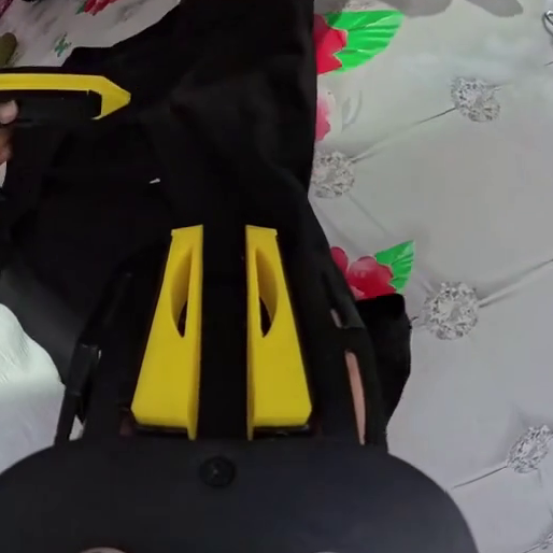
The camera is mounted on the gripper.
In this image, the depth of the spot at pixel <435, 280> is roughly 6.6 inches.
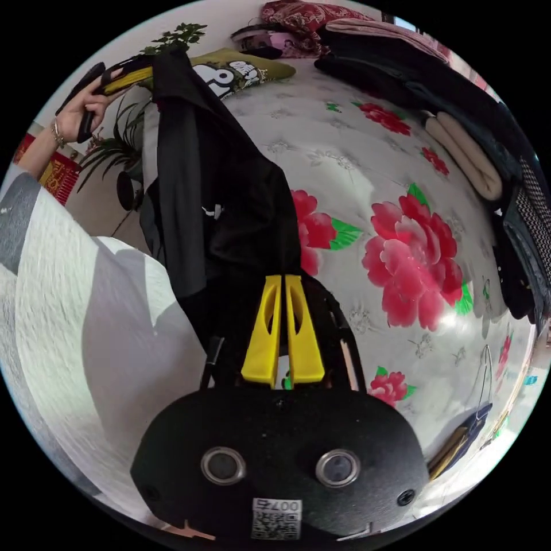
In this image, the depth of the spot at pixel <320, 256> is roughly 8.4 inches.
